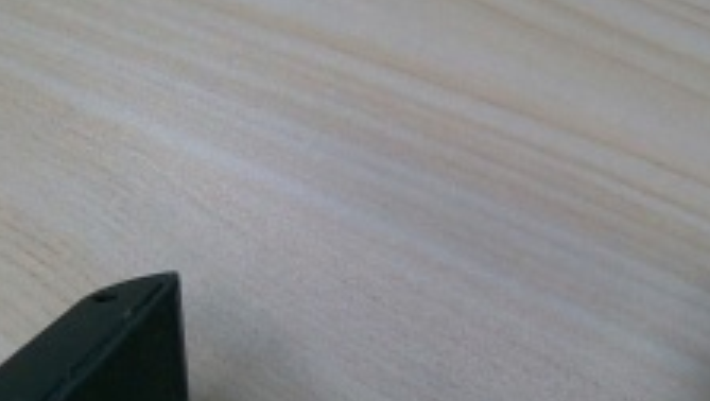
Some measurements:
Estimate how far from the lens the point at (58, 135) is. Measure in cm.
13.3 centimeters
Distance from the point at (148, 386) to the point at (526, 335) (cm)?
5.9 centimeters
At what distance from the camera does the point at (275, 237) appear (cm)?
11.9 centimeters
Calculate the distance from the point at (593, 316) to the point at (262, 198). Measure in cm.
6.0 centimeters
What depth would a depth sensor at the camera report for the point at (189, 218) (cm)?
12.2 centimeters
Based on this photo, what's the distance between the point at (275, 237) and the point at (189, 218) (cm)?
1.6 centimeters
